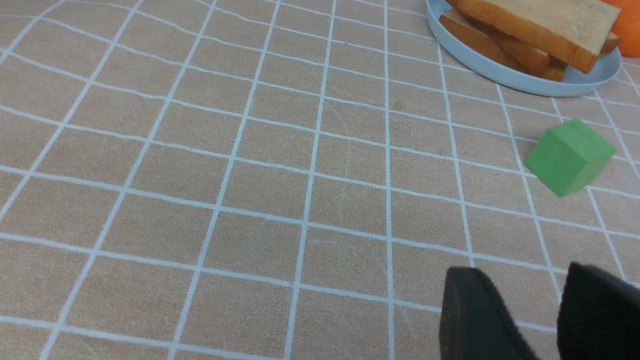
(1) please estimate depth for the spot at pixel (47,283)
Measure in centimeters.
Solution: ~20.6 cm.
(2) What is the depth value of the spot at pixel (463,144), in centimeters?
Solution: ~34.5 cm.
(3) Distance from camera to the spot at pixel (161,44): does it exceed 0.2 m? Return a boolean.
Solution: True
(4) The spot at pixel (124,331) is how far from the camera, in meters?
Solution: ~0.199 m.
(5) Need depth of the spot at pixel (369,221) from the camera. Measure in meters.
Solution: ~0.272 m.
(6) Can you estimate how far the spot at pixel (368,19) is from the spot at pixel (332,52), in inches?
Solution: ~2.9 in.
